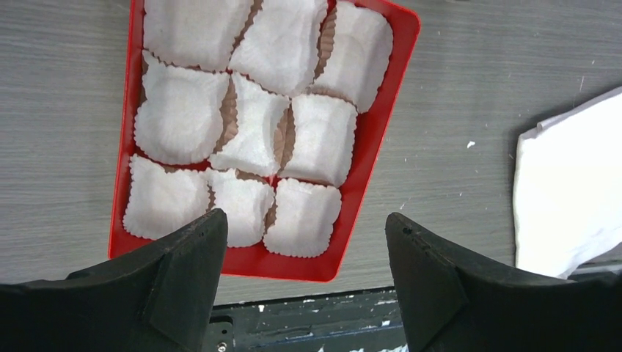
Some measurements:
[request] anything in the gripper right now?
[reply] No, the jaws look open with nothing between them.
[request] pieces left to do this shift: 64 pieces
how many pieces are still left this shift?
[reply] There are 64 pieces left.
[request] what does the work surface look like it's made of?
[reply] It looks like grey wood or a wood-grain laminate.
[request] Lateral shift needed to align the end effector with the spot at column 257, row 136, in millimetres? Answer in a sentence.
[reply] Measured sideways from the fingers, the position of the spot at column 257, row 136 is 46 mm left.
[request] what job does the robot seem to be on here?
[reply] packing or unpacking a red tray
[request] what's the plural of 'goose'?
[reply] The plural of 'goose' is 'geese'.
